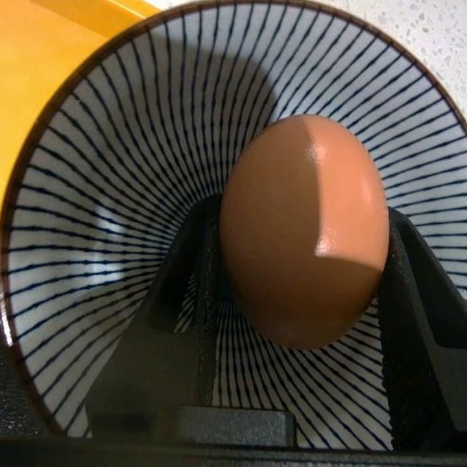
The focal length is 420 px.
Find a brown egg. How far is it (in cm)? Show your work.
Location: (318, 213)
Opposite edges: (220, 232), (388, 232)
Apparent size = 388 - 220 = 168 px
True size ~ 4.0 cm
Distance from the camera = focal length * true size / apparent size = 420 * 4.0 / 168 = 10.0 cm
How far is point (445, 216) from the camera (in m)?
0.122
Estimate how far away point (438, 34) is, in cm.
19.5
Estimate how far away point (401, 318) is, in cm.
8.8
